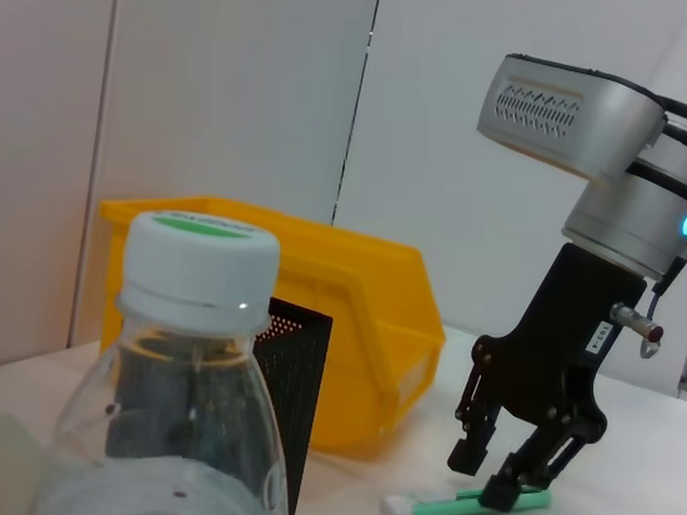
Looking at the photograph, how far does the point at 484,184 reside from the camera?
2.750 ft

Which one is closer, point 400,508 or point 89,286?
point 400,508

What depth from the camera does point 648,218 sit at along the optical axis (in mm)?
363

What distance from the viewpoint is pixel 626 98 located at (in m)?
0.33

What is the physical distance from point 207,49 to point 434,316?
28.2cm

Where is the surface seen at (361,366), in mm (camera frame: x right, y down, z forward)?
(10, 64, 441)

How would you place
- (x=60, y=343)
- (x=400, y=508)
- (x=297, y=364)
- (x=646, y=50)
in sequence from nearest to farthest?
(x=297, y=364) < (x=400, y=508) < (x=60, y=343) < (x=646, y=50)

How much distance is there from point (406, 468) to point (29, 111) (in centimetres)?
32.3

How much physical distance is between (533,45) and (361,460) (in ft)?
1.69

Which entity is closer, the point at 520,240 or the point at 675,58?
the point at 675,58

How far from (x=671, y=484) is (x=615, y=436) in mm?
72

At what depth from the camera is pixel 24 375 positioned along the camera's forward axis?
0.49 m

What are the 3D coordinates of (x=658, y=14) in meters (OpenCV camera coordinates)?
(0.303, -0.234, 0.754)

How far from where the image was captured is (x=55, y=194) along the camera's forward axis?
0.51 meters

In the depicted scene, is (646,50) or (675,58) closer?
(675,58)

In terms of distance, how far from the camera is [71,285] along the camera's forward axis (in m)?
0.54

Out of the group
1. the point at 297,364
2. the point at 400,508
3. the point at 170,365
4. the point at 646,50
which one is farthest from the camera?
the point at 646,50

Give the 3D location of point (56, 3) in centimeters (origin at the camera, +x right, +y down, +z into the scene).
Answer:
(-17.8, -15.8, 47.1)

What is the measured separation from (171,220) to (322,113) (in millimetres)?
689

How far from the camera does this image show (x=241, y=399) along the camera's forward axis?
0.516 ft

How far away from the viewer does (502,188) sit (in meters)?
0.83

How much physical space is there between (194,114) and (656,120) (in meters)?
0.39

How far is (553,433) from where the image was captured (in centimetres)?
38.4
